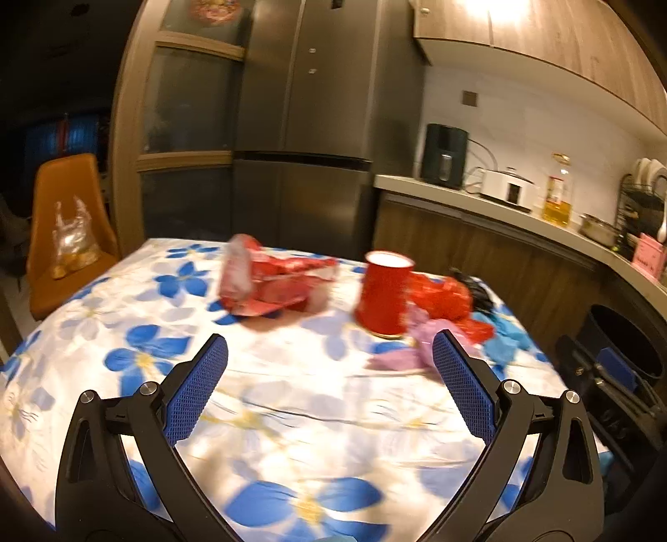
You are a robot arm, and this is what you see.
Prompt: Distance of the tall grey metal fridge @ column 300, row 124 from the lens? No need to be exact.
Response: ~86 centimeters

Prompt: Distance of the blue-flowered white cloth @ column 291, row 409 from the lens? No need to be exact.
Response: ~18 centimeters

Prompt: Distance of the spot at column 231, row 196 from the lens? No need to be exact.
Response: ~120 centimeters

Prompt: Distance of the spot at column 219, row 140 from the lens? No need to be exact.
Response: ~112 centimeters

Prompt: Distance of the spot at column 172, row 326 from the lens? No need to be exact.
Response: ~24 centimeters

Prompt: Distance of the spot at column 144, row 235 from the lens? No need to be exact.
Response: ~90 centimeters

